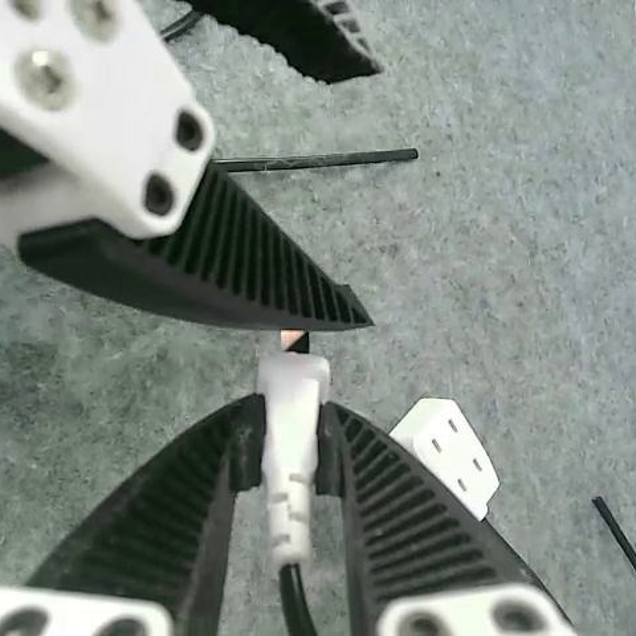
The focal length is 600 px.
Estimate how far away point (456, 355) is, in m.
0.29
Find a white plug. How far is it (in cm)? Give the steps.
Position in the image: (433, 431)
Opposite edges: (412, 409), (496, 488)
Size in the image = sqrt((496 - 412)^2 + (488 - 409)^2) = 115 px
True size ≈ 5.0 cm
Depth = focal length * true size / size in the image = 600 * 5.0 / 115 = 26.1 cm
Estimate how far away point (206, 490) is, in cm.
9.9
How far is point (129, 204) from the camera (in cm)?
8.2
